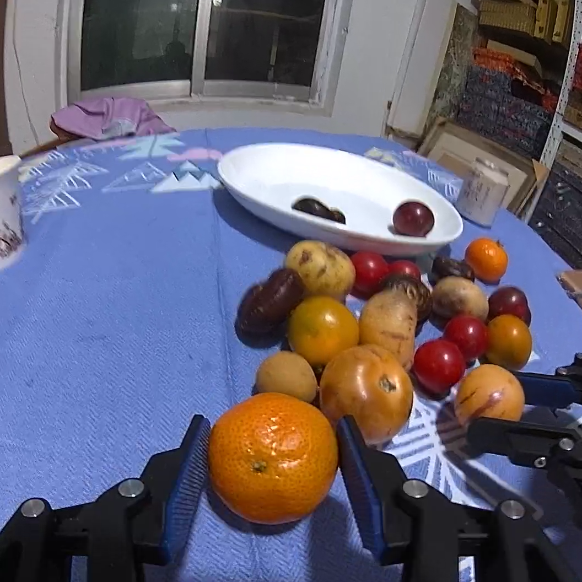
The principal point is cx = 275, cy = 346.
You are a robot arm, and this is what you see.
Query: xyz of the big mandarin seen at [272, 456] relative to the camera, in cm, axes x right, y down, z forward.
Result: [0.0, 3.5, 9.9]
